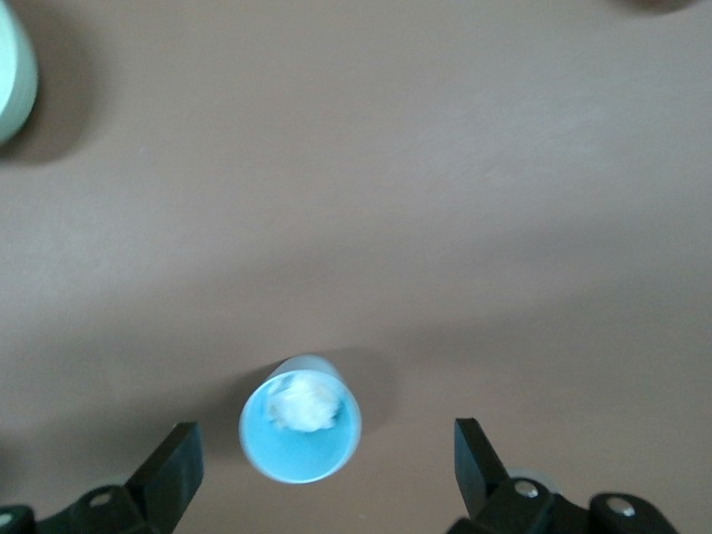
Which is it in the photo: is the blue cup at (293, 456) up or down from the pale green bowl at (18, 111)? down
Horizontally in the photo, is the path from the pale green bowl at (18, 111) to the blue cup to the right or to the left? right
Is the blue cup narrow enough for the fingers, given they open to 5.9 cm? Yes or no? No
